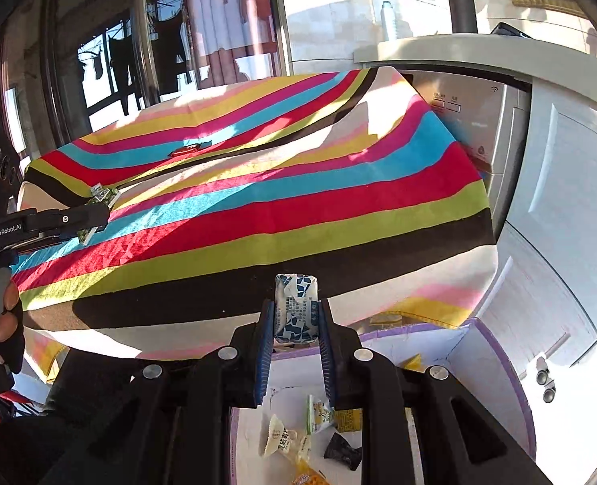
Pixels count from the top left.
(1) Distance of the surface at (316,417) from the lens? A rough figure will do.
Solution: Approx. 26 centimeters.
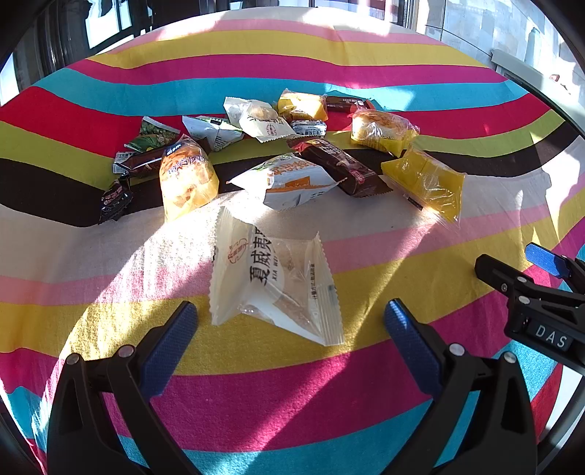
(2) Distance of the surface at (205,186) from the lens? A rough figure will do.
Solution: Approx. 15 centimeters.
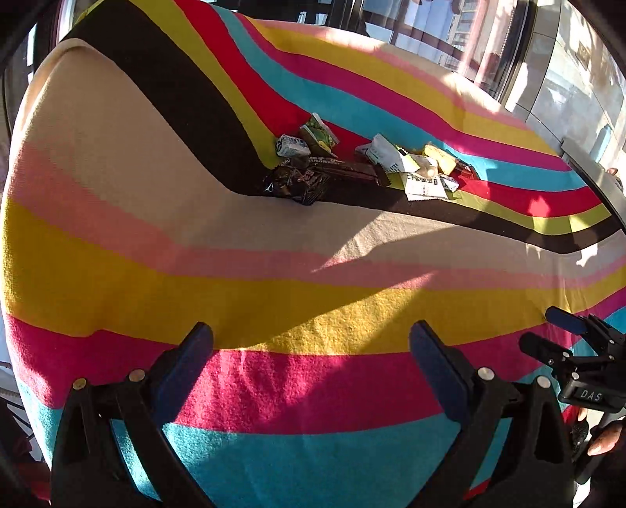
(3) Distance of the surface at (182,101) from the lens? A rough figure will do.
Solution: Approx. 11 centimeters.
